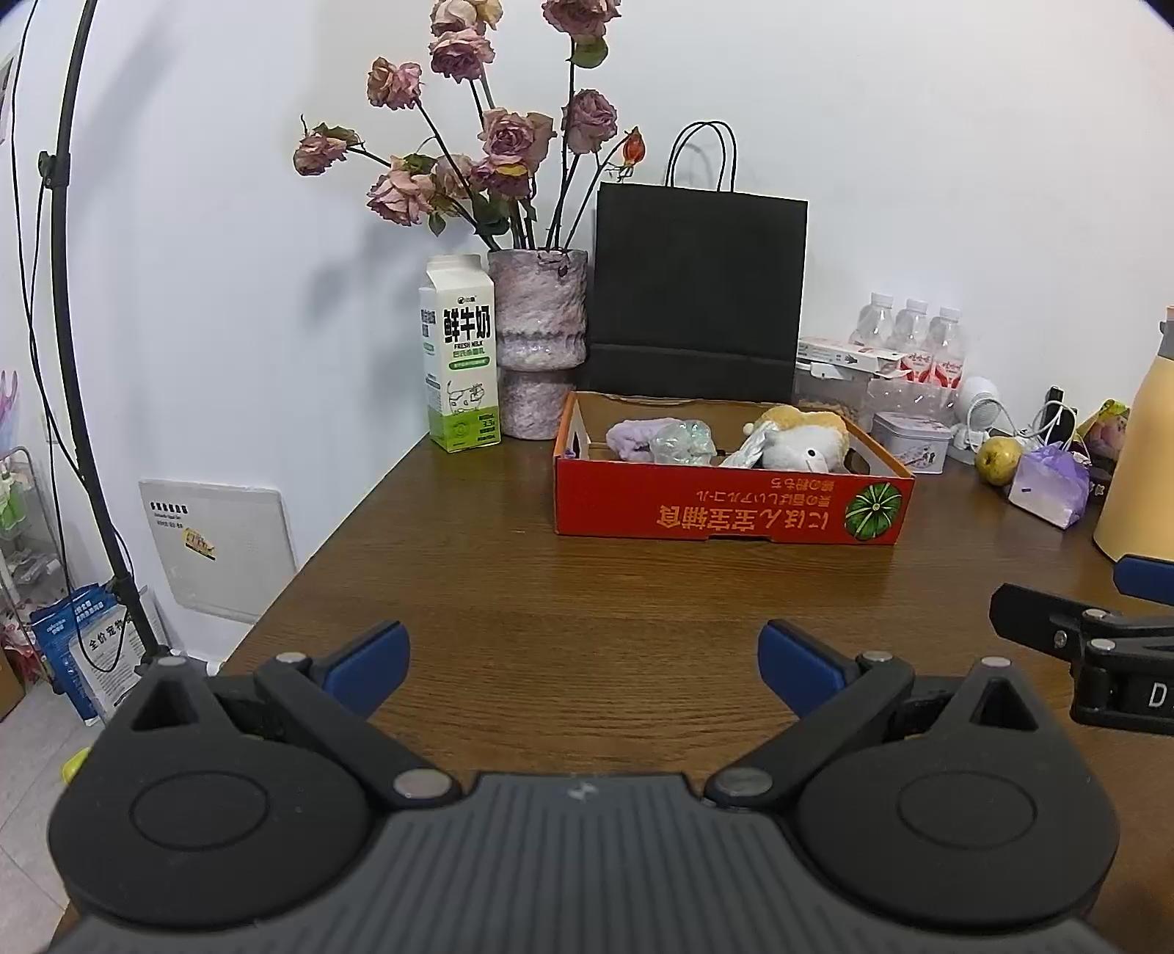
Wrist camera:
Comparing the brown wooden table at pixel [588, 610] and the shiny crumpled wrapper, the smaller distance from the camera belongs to the brown wooden table.
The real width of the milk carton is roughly 8.8 cm.
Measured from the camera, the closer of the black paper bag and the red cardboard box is the red cardboard box.
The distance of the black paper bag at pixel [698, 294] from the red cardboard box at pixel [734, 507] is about 29.7 cm.
